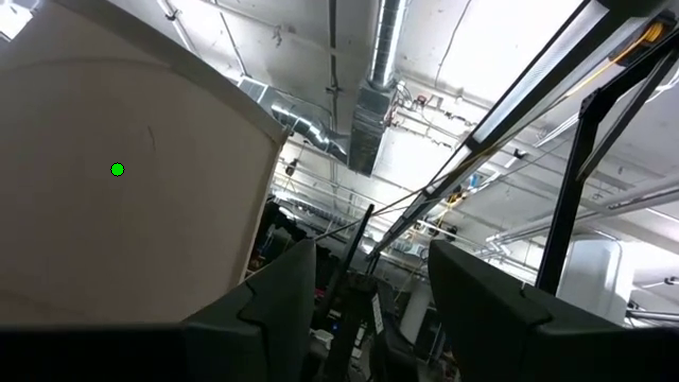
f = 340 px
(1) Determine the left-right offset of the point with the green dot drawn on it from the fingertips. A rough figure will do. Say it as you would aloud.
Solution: Thirteen centimetres left.
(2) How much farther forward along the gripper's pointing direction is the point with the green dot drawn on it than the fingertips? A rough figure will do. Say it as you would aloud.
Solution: Eight centimetres.
